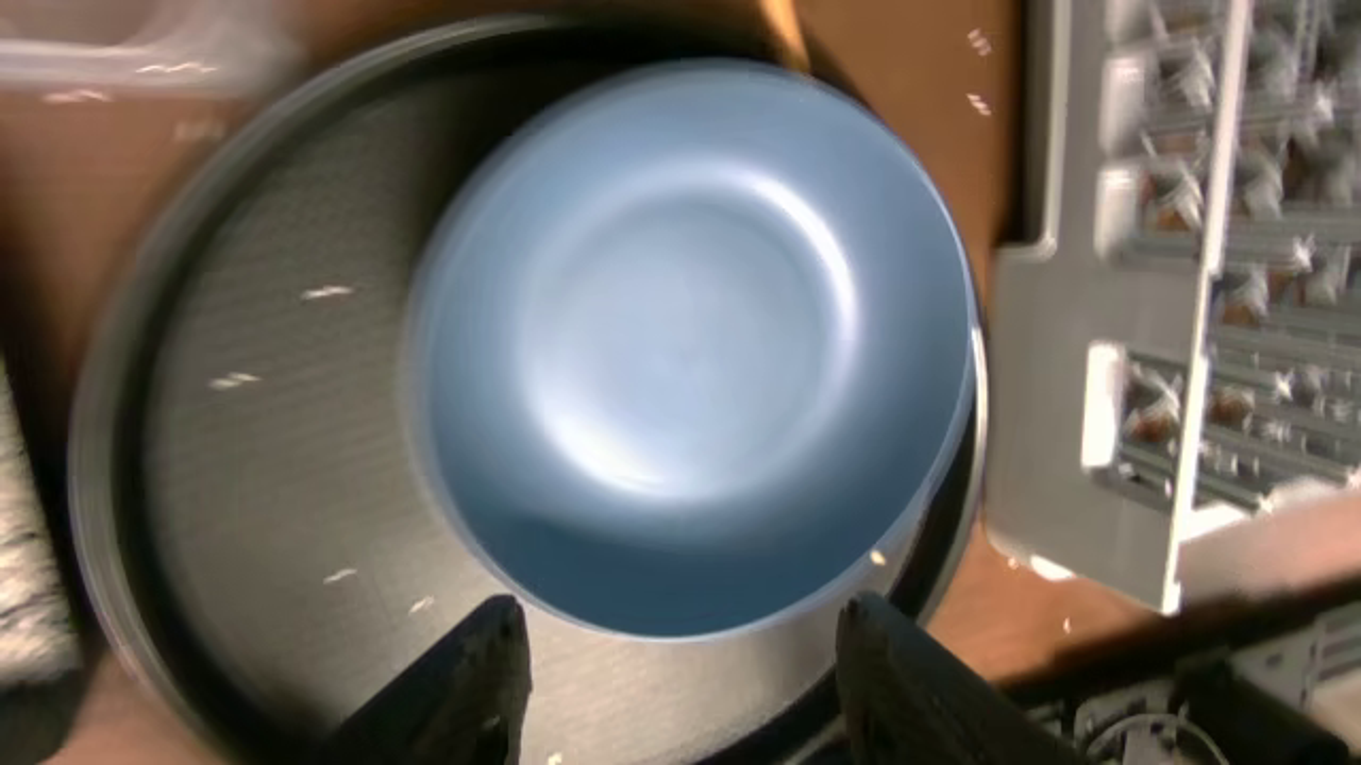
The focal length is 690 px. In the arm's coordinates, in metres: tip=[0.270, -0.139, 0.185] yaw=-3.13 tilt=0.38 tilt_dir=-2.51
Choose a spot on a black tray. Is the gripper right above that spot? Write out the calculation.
Black tray: at (277, 562)
Spot straight below the gripper: (536, 361)
Gap right in the picture ≈ -0.100 m
Gap up in the picture ≈ -0.074 m
Picture right, in the arm's axes = (cos(yaw), sin(yaw)) = (cos(-3.13), sin(-3.13)) = (-1.000, -0.012)
Picture up, in the arm's axes = (-sin(yaw), cos(yaw)) = (0.012, -1.000)
Move = gap right × picture right + gap up × picture up = -0.100 × (-1.000, -0.012) + (-0.074) × (0.012, -1.000) = (0.099, 0.075) m
New position = tip + move = (0.270, -0.139) + (0.099, 0.075) = (0.369, -0.064) m
Length of the move = √(0.099² + 0.075²) = 0.124 m
Lined up (within 0.02 m)? 0.124 ≥ 0.02, so no
